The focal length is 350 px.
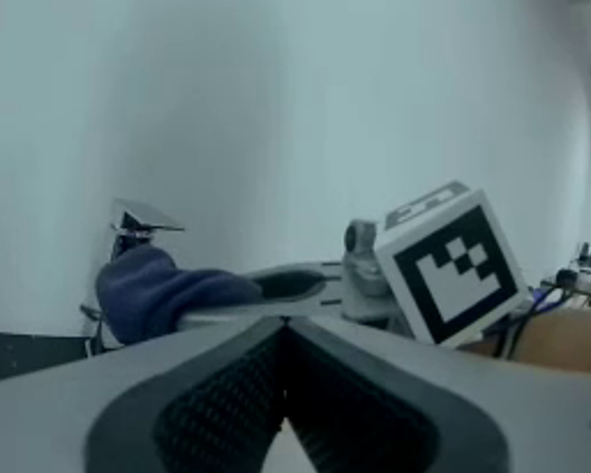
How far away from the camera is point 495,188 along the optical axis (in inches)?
44.06

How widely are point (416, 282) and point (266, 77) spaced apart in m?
0.39

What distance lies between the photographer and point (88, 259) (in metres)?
0.38

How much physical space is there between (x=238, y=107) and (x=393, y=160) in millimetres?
380

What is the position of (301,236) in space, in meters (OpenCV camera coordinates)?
(0.010, 0.001, 0.579)

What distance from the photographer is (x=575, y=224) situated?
2704 millimetres

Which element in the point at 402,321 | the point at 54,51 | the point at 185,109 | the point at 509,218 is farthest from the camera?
the point at 509,218

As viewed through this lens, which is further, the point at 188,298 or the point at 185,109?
the point at 185,109

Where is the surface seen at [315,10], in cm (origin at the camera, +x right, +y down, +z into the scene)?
(3.5, -35.2, 47.0)

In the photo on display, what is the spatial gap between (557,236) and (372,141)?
7.249 feet

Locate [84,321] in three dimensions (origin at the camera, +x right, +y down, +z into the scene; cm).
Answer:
(-25.2, 11.4, 39.3)

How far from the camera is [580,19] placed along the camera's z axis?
1.93m

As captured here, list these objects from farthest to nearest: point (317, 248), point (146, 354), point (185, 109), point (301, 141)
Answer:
point (317, 248), point (301, 141), point (185, 109), point (146, 354)

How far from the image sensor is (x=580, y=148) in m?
2.37

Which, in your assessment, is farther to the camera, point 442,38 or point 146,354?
point 442,38

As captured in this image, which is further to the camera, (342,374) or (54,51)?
(54,51)

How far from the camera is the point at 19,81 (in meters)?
0.27

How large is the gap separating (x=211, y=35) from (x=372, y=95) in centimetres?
34.0

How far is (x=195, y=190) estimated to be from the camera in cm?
43.7

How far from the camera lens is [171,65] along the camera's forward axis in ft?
1.20

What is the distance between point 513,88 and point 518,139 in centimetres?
21.1

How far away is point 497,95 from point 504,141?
18.2 cm

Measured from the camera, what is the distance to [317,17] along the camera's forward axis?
477 mm
